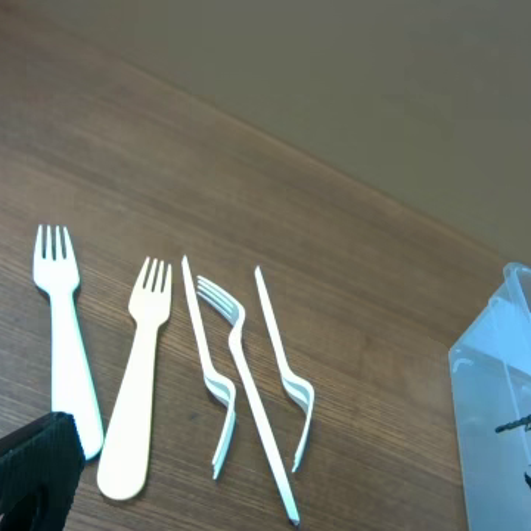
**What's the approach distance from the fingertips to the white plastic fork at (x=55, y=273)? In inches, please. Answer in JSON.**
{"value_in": 7.6}

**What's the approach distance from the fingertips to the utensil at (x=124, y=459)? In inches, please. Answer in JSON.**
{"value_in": 3.8}

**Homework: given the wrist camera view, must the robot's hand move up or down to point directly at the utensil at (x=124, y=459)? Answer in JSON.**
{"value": "down"}

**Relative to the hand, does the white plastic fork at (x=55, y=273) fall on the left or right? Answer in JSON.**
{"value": "left"}

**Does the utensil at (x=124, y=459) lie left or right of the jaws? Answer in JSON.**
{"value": "left"}

